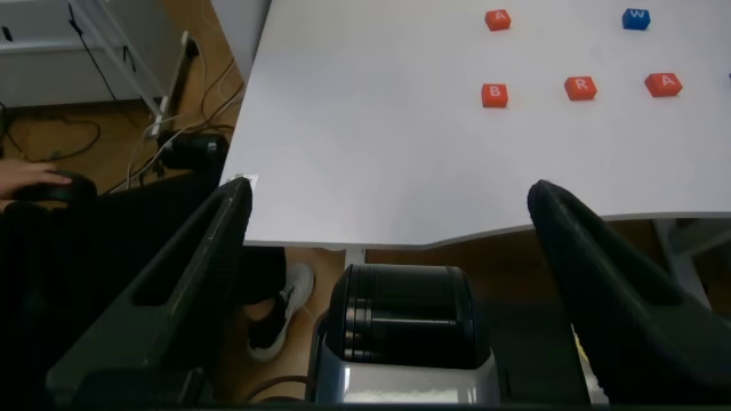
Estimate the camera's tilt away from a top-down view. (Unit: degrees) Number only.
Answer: 30
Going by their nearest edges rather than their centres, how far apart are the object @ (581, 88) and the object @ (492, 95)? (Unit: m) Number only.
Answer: 0.09
